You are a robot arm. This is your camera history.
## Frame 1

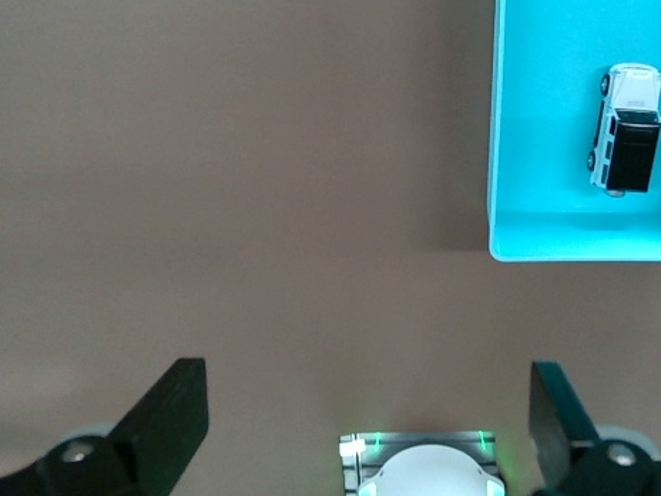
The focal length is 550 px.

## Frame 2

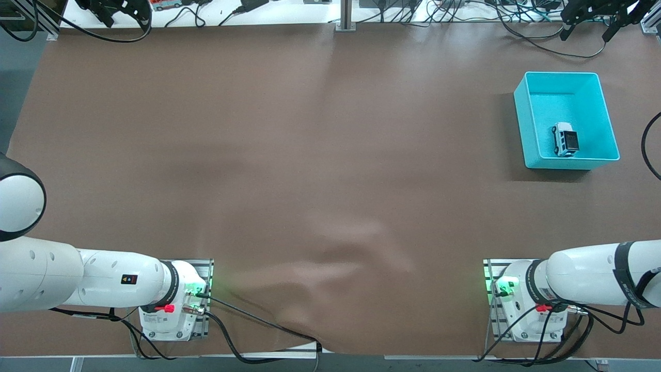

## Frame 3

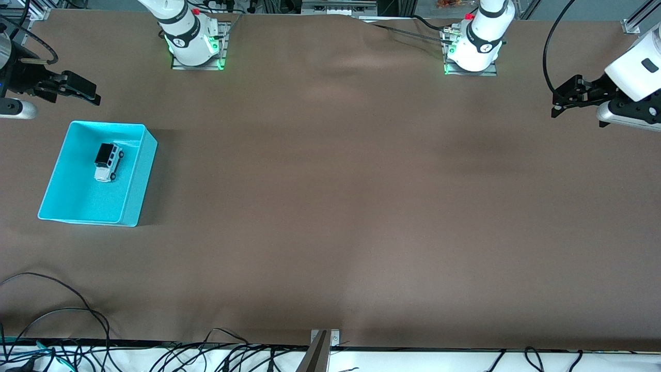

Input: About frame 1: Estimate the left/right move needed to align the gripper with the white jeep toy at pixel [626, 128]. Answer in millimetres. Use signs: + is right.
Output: 220
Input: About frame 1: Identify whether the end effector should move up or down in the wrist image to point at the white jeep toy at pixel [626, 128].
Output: up
